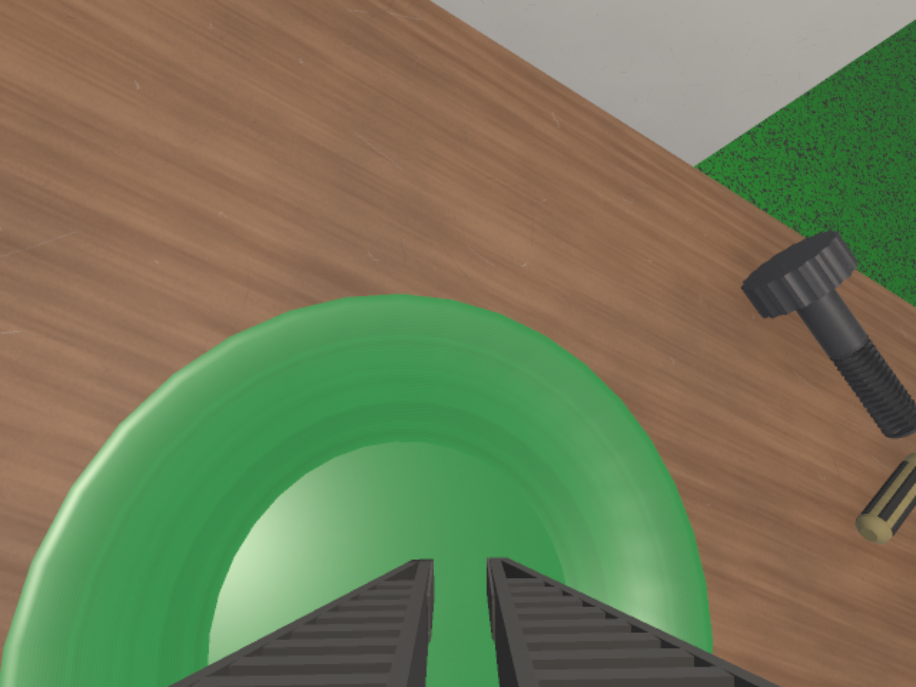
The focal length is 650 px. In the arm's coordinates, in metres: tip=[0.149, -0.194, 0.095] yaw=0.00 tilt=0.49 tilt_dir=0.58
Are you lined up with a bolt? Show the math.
Bolt: at (832, 322)
Where the gripper would land: (394, 565)
Offset right in the image ≈ 0.165 m
Offset up in the image ≈ 0.080 m
Image right, in the arm's axes = (cos(yaw), sin(yaw)) = (cos(0.00), sin(0.00)) = (1.000, 0.000)
Image up, in the arm's axes = (-sin(yaw), cos(yaw)) = (0.000, 1.000)
Move = offset right × image right + offset up × image up = 0.165 × (1.000, 0.000) + 0.080 × (0.000, 1.000) = (0.165, 0.080) m
Target = tip + move = (0.149, -0.194) + (0.165, 0.080) = (0.314, -0.114) m
Distance to move = √(0.165² + 0.080²) = 0.183 m
Lined up (within 0.02 m)? 0.183 ≥ 0.02, so no
